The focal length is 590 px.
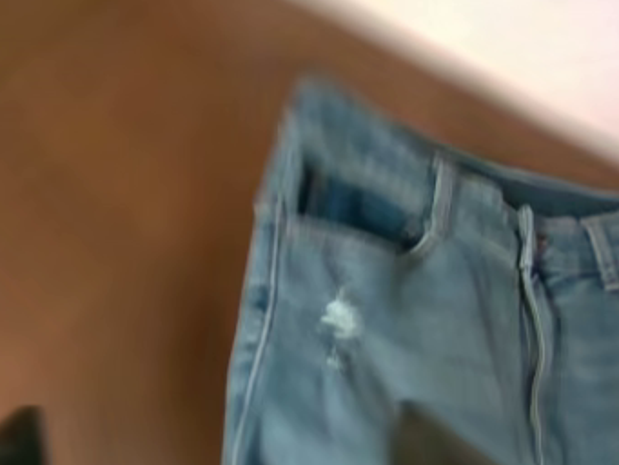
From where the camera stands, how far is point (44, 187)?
617 mm

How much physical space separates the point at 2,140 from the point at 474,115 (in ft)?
1.728

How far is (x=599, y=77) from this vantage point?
0.532 metres

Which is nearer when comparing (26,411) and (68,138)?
(26,411)

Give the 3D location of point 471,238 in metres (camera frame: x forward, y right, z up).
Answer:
(0.524, 0.133, -0.005)

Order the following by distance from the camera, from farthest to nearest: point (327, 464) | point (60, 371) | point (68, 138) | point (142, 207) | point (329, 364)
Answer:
1. point (68, 138)
2. point (142, 207)
3. point (60, 371)
4. point (329, 364)
5. point (327, 464)

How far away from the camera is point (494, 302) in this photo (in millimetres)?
501

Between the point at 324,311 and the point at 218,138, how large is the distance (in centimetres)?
23.8

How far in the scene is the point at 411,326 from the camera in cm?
48.6

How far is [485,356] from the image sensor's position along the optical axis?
1.567ft

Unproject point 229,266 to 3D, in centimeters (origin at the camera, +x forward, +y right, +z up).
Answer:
(54.9, -7.6, -3.1)

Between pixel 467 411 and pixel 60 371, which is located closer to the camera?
pixel 467 411

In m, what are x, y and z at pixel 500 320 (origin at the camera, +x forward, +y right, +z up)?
(0.494, 0.148, -0.070)

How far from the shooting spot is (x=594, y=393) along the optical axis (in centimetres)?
46.6

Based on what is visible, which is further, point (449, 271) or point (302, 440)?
point (449, 271)

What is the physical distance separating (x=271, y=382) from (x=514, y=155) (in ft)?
1.012

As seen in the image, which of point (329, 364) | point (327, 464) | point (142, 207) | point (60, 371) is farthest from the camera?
point (142, 207)

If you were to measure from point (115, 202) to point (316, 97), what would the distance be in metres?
0.237

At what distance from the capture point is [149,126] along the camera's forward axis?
645 mm

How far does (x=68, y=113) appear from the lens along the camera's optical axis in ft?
2.195

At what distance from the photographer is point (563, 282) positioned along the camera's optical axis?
506 millimetres

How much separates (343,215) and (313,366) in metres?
0.147

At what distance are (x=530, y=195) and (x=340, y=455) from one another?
0.930 ft
